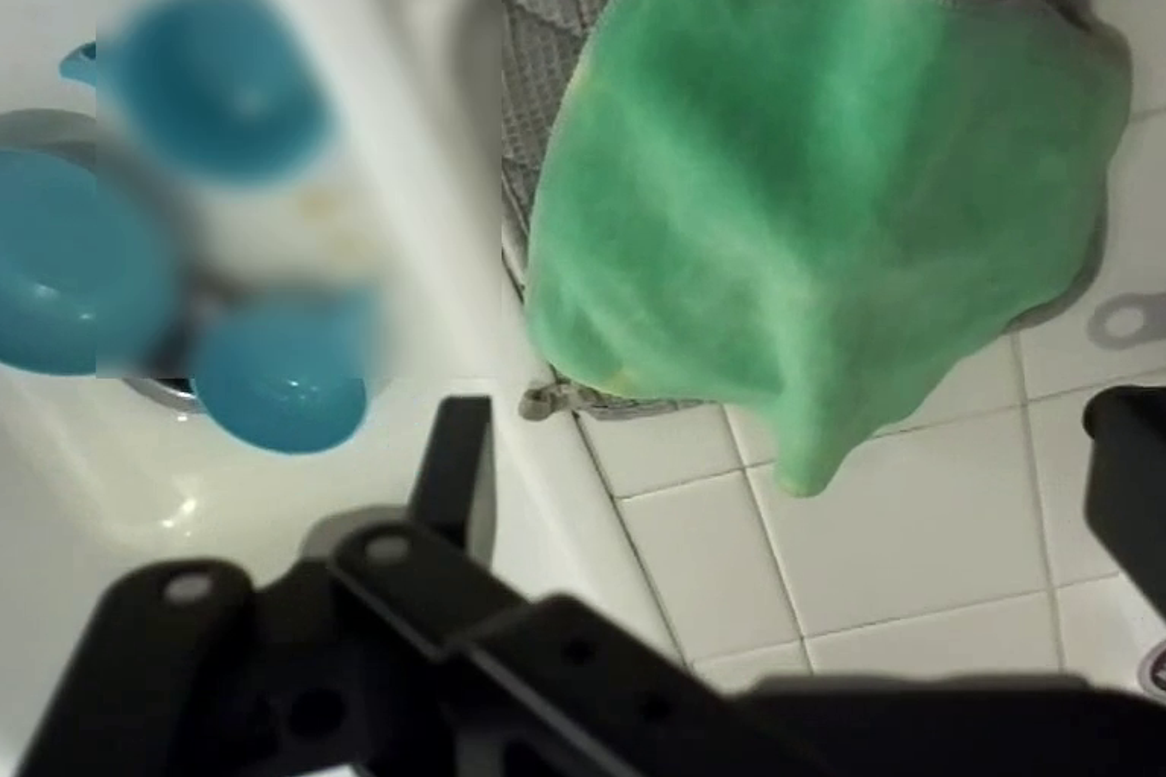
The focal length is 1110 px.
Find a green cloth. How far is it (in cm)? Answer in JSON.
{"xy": [836, 131], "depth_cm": 30.3}
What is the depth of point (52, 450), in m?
0.691
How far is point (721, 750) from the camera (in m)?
0.078
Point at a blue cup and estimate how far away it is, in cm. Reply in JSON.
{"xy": [201, 73], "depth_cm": 52.2}
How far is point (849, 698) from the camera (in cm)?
9.5
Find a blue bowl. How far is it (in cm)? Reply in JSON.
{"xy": [32, 256], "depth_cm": 59.3}
